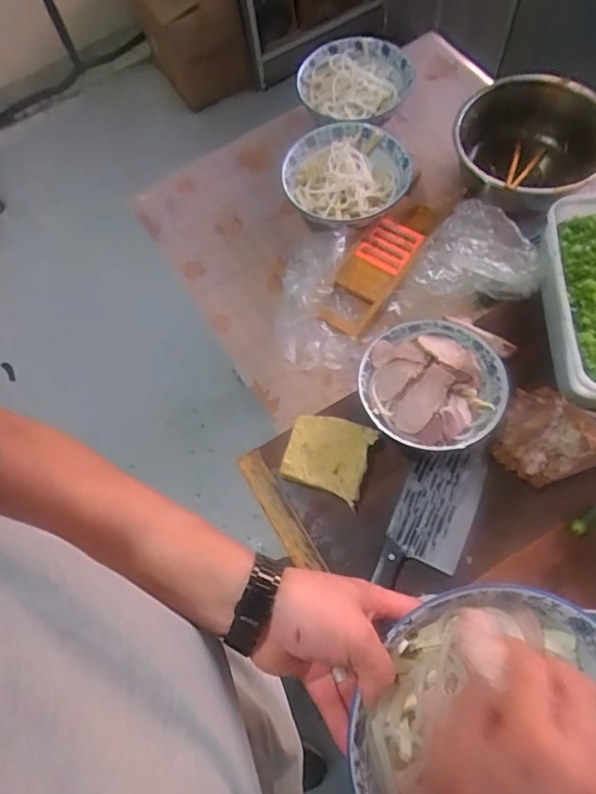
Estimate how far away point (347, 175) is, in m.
0.864
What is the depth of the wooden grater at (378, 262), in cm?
86.1
